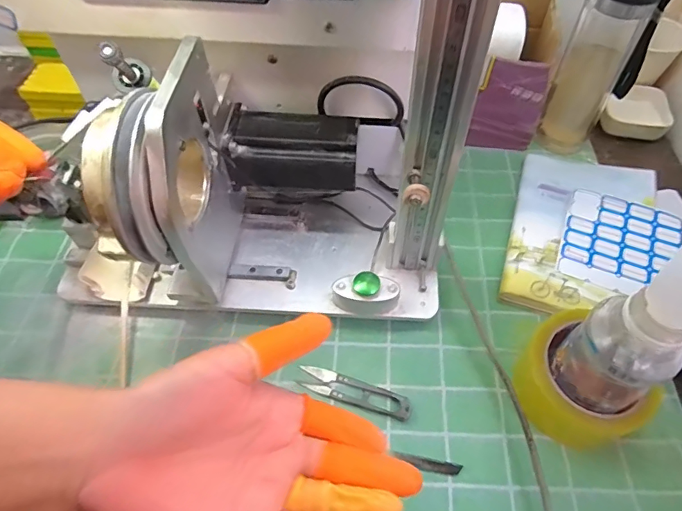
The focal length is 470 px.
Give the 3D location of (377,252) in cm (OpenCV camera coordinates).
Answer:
(3.5, -0.3, 44.5)

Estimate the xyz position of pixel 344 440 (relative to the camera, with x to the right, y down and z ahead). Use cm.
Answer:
(0.2, 9.5, 24.0)

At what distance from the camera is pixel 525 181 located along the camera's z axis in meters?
0.515

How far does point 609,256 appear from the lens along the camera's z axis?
450 mm

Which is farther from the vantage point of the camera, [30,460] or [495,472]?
[495,472]

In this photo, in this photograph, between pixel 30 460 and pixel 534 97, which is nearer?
pixel 30 460

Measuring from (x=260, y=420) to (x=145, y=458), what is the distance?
0.049m

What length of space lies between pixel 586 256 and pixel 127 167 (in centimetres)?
41.2

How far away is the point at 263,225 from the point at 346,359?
0.160 meters

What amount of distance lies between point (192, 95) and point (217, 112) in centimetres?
5.3

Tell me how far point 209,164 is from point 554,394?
32.1cm

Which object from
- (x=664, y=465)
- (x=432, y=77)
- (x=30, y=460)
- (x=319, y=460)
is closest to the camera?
(x=30, y=460)

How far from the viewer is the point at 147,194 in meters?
0.297

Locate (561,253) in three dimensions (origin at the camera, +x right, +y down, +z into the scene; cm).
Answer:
(22.3, -0.2, 45.7)

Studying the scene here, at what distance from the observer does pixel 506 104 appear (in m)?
0.512

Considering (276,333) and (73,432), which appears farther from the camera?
(276,333)

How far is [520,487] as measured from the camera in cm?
35.4

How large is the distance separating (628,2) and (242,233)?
1.408 feet

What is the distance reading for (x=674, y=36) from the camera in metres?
0.549

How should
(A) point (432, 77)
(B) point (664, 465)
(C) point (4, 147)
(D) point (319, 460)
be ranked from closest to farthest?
(D) point (319, 460)
(A) point (432, 77)
(C) point (4, 147)
(B) point (664, 465)

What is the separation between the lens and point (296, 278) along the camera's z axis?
43.9cm

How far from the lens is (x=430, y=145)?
31.4 centimetres

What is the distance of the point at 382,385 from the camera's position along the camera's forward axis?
40.2 cm
